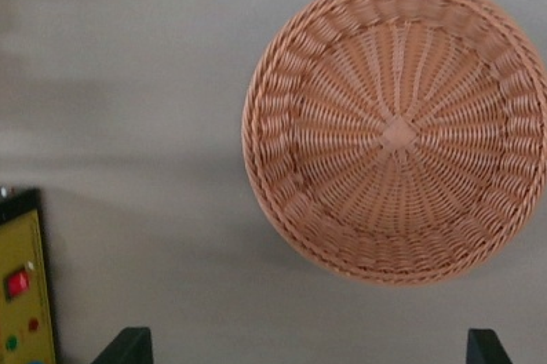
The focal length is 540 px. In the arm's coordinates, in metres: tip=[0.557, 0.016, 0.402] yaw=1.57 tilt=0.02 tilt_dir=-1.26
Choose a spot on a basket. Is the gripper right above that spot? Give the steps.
Basket: at (400, 110)
Spot straight below the gripper: (348, 150)
Offset right in the image ≈ 0.053 m
Offset up in the image ≈ 0.040 m
Image right, in the arm's axes = (cos(yaw), sin(yaw)) = (cos(1.57), sin(1.57)) = (0.001, 1.000)
Image up, in the arm's axes = (-sin(yaw), cos(yaw)) = (-1.000, 0.001)
Move = offset right · image right + offset up · image up = 0.053 · (0.001, 1.000) + 0.040 · (-1.000, 0.001) = (-0.040, 0.053) m
New position = tip + move = (0.557, 0.016) + (-0.040, 0.053) = (0.517, 0.069) m
Distance to move = √((-0.040)² + 0.053²) = 0.066 m
Lined up (within 0.02 m)? 0.066 ≥ 0.02, so no
